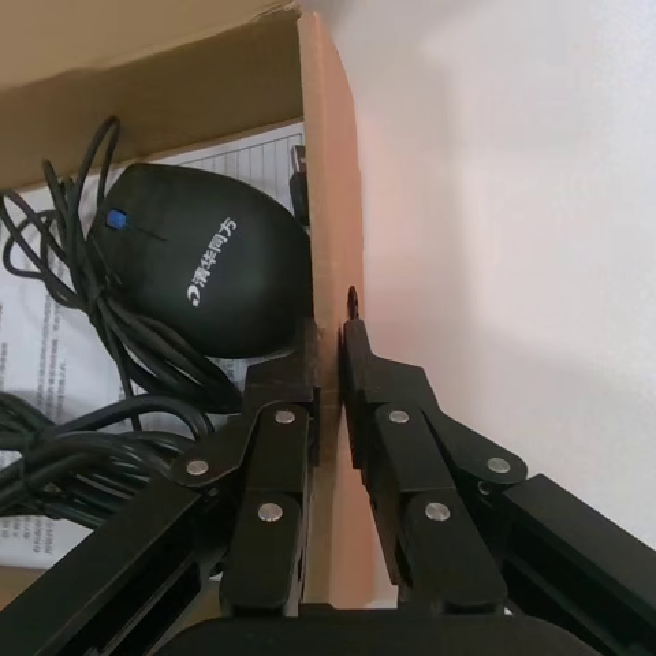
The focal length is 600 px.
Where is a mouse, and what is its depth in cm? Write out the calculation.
Location: (200, 242)
Edge pixels: (163, 321), (253, 187)
Apparent span = √((253 − 163)² + (321 − 187)²) = 161 px
Physical span ≈ 5.1 cm
Depth = focal length × physical span / apparent span = 600 × 5.1 / 161 = 19.0 cm
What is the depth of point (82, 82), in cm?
20.1
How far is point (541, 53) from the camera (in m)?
0.184
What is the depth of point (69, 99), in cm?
20.9
